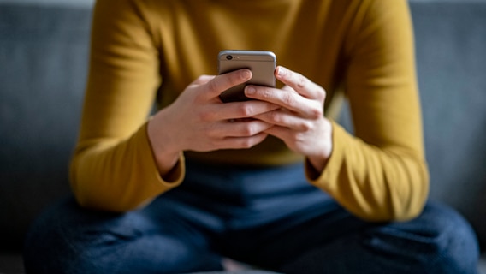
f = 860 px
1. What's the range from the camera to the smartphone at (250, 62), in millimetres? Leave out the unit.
1000
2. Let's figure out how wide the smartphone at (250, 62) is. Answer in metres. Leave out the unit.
0.057
